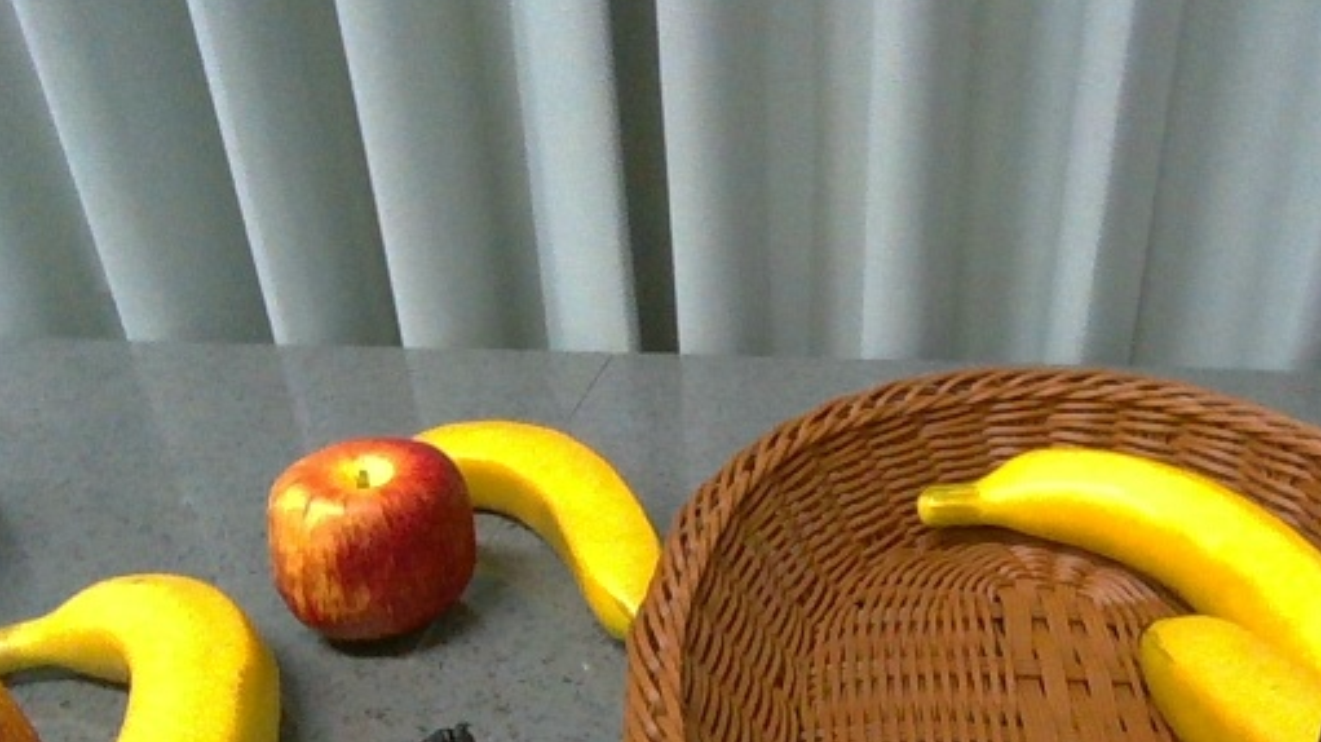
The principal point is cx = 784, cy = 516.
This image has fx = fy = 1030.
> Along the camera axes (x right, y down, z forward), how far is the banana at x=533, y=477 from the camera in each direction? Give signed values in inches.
(-4.0, -0.6, 16.5)
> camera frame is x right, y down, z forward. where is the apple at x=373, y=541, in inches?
(-5.5, 0.3, 13.8)
